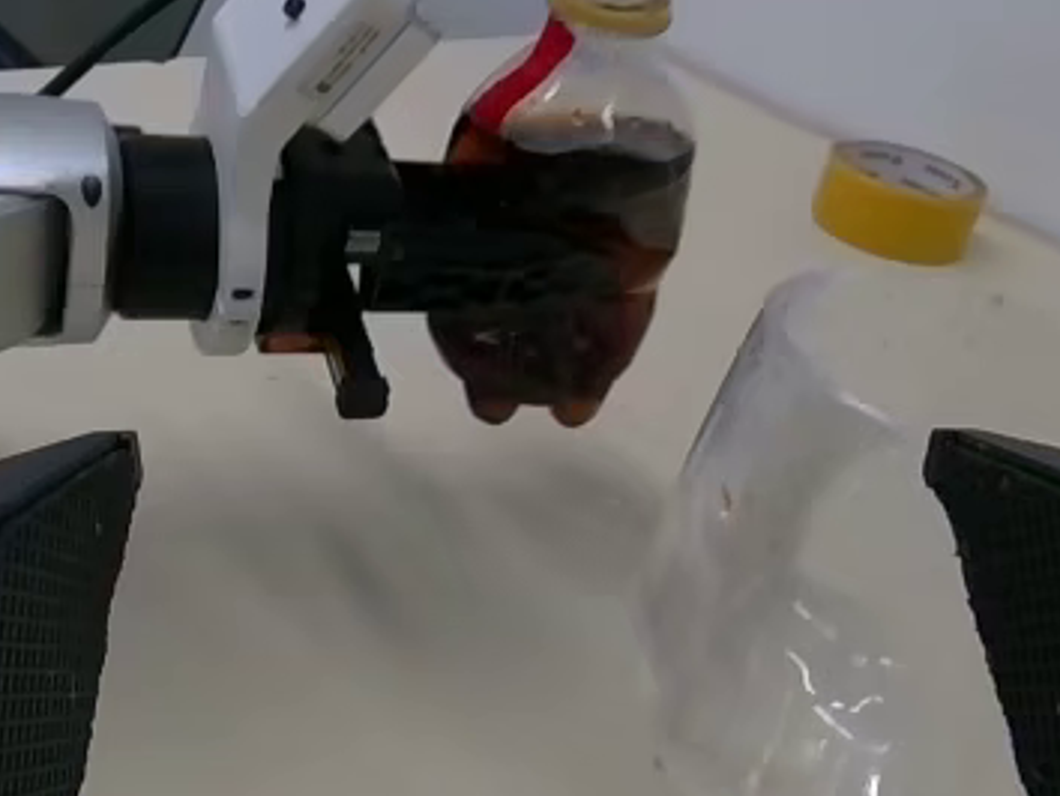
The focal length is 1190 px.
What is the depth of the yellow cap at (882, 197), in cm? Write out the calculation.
Physical size: about 8.2 cm
Edges: (822, 177), (972, 227)
Size in pixels = sqrt((972 - 822)^2 + (227 - 177)^2) = 158 px
Depth = focal length * physical size / size in pixels = 1190 * 8.2 / 158 = 61.8 cm
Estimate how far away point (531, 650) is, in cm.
33.5
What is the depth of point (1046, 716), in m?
0.09
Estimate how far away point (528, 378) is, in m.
0.34
